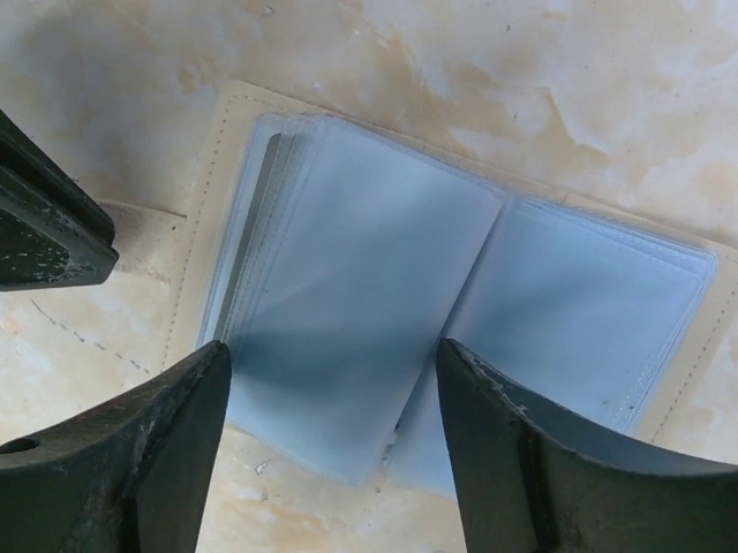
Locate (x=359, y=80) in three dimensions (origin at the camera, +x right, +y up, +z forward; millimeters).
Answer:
(-3, 55, 138)

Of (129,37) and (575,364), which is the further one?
(575,364)

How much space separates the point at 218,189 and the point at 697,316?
0.492 feet

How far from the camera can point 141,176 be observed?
0.143 meters

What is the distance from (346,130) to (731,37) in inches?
4.20

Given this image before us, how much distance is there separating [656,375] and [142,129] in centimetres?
17.3

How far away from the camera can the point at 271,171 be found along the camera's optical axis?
0.465 ft

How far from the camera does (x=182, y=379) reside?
0.104 m

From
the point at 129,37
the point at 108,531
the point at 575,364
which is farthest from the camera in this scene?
the point at 575,364

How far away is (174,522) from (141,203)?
0.297 ft

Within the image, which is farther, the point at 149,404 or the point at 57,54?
the point at 57,54

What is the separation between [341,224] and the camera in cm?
14.2

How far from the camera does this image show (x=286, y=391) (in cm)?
15.1

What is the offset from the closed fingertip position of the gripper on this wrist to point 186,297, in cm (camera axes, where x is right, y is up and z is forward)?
(-4.6, 1.5, 0.3)

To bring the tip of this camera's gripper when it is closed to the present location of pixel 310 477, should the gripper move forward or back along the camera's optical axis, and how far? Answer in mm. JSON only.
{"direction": "forward", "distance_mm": 19}

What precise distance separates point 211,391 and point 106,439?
0.051m

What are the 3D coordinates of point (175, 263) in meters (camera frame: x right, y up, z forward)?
(-0.059, 0.004, 0.149)

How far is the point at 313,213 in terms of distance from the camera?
5.58 inches

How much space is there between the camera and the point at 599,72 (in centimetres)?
13.9

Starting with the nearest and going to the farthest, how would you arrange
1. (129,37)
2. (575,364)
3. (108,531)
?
1. (108,531)
2. (129,37)
3. (575,364)

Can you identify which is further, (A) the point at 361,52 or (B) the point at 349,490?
(B) the point at 349,490

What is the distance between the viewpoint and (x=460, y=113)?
14.1 centimetres

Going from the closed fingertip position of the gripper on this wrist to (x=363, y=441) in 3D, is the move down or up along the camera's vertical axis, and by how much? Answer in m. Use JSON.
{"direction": "down", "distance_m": 0.030}

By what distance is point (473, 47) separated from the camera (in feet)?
0.450

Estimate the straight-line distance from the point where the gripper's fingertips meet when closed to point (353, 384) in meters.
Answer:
0.013

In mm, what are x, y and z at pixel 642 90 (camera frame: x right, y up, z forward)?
(76, 52, 141)

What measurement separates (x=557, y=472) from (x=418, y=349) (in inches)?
3.20
